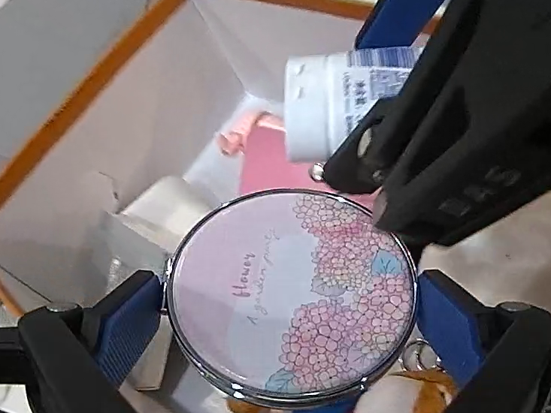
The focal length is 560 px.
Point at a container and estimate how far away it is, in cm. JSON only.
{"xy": [290, 297], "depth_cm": 13.9}
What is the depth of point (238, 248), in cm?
15.1
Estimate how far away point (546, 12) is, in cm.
7.4
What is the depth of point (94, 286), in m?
0.32
